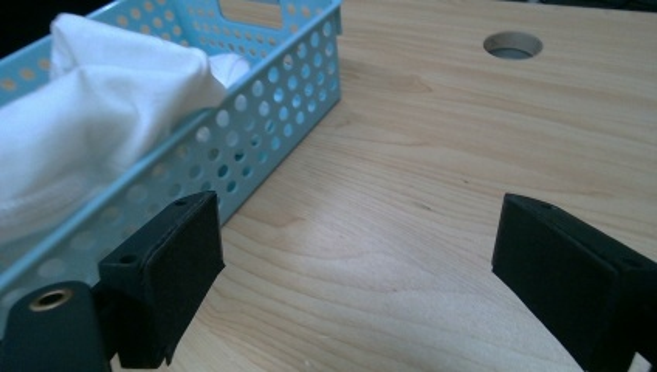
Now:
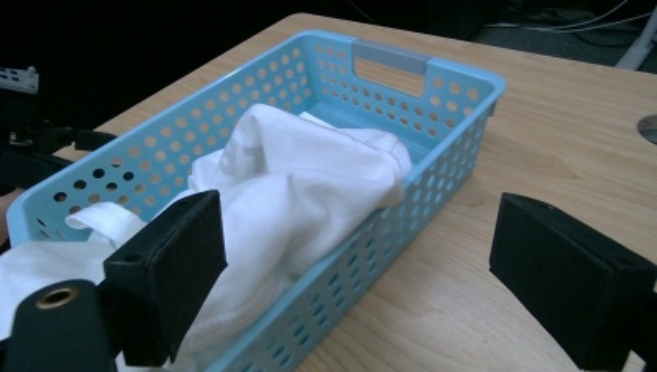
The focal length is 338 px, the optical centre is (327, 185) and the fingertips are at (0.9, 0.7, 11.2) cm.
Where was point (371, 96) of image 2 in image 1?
[242, 38]
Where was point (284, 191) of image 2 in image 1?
[74, 84]
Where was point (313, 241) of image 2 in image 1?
[126, 141]
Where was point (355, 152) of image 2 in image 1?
[166, 52]
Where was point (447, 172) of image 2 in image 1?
[300, 89]
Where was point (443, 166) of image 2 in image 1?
[292, 80]
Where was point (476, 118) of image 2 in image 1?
[316, 26]
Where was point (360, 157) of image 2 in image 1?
[171, 56]
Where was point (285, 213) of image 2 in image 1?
[74, 102]
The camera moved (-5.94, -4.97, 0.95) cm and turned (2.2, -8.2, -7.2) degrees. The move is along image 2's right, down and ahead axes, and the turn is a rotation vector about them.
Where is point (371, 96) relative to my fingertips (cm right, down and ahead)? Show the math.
Same point in image 1: (242, 38)
Lens distortion: small
Without the rotation = (242, 38) rotated by (-2.2, 8.2, 7.2) degrees = (310, 50)
Parallax in x = 310 - 371 = -61 px
Pixels from centre = 310 - 327 = -17 px
Depth = (focal length * move right - pixels from centre * move ahead) / parallax = (338 * (-5.94) - (-17) * 0.95) / (-61) = (-2007.72 - (-16.15)) / (-61) = -1991.57 / (-61) = 32.6 cm
Right of the camera = (x - centre x) * depth / focal length = (371 - 327) * 32.6 / 338 = 4.2 cm
Down from the camera = (y - centre y) * depth / focal length = (96 - 185) * 32.6 / 338 = -8.6 cm
From the fingertips = (right, down, depth) - fingertips = (4.2, -8.6, 32.6) - (0.9, 0.7, 11.2) = (3.3, -9.3, 21.4) cm
Between the fingers? no
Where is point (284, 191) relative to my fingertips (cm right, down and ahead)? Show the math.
Same point in image 1: (74, 84)
Lens distortion: small
Without the rotation = (74, 84) rotated by (-2.2, 8.2, 7.2) degrees = (157, 81)
Parallax in x = 157 - 284 = -127 px
Pixels from centre = 157 - 327 = -170 px
Depth = (focal length * move right - pixels from centre * move ahead) / parallax = (338 * (-5.94) - (-170) * 0.95) / (-127) = (-2007.72 - (-161.5)) / (-127) = -1846.22 / (-127) = 14.5 cm
Right of the camera = (x - centre x) * depth / focal length = (284 - 327) * 14.5 / 338 = -1.8 cm
Down from the camera = (y - centre y) * depth / focal length = (191 - 185) * 14.5 / 338 = 0.3 cm
From the fingertips = (right, down, depth) - fingertips = (-1.8, 0.3, 14.5) - (0.9, 0.7, 11.2) = (-2.7, -0.4, 3.3) cm
Between the fingers? no
